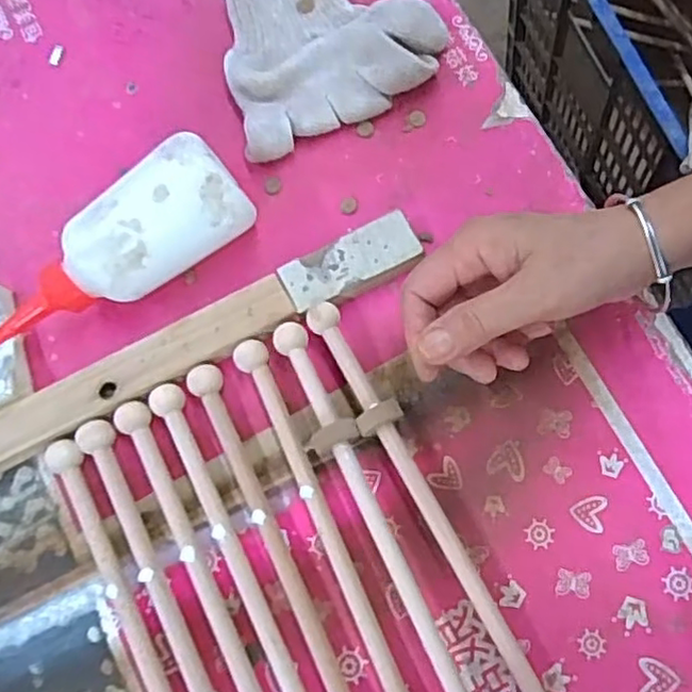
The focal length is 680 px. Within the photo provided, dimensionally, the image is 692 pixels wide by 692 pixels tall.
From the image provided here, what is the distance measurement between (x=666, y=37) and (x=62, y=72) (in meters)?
0.85

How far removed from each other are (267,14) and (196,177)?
0.496ft

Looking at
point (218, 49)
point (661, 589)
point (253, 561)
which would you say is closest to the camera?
point (661, 589)

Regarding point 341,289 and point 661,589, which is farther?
point 341,289

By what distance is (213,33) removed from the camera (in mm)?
478

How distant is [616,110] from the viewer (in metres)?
0.79

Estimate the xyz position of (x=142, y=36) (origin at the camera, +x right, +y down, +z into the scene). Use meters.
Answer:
(-0.129, -0.208, 0.486)

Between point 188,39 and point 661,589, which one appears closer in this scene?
point 661,589

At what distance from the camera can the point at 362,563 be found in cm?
37.6

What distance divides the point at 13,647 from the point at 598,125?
31.87 inches

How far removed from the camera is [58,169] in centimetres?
46.9

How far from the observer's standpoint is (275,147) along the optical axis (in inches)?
16.99

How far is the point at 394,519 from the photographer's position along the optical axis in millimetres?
377

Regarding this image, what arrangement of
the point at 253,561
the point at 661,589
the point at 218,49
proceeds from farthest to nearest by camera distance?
the point at 218,49
the point at 253,561
the point at 661,589

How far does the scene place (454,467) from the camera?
1.243 ft

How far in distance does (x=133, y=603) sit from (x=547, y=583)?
0.729ft

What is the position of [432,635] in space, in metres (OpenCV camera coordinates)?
(0.049, 0.151, 0.355)

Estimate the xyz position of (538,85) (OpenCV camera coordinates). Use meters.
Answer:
(0.304, -0.401, 1.007)

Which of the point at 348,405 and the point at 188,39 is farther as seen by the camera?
the point at 188,39

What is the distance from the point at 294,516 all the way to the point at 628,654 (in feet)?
0.63

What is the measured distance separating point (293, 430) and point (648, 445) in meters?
0.20

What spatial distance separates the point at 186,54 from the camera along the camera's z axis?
47.7cm

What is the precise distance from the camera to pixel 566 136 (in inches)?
37.67
